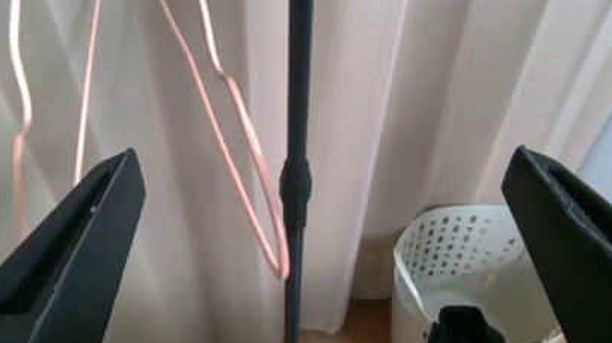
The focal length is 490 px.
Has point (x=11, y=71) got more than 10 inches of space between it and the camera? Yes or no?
Yes.
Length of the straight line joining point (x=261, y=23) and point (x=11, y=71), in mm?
About 276 millimetres.
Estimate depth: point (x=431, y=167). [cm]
About 103.5 centimetres.
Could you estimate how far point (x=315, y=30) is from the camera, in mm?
About 706 millimetres.
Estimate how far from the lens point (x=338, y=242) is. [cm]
About 102.8 centimetres.
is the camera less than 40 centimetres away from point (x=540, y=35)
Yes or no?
No.
